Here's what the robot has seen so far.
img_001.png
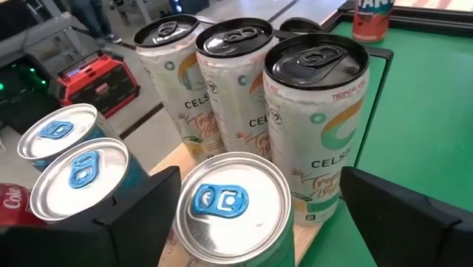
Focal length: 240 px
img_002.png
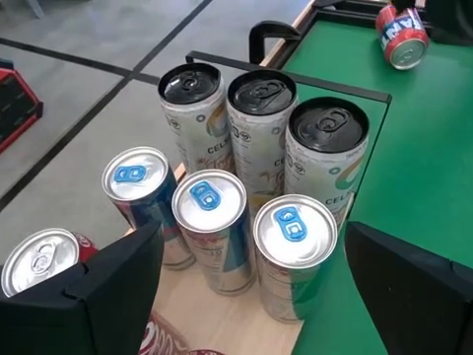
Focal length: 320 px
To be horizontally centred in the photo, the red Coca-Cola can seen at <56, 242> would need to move right.
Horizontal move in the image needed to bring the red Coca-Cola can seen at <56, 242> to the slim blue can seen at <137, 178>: right.
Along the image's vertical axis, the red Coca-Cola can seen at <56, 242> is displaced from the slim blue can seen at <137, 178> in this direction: down.
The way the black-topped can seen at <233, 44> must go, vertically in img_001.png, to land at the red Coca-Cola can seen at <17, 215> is down.
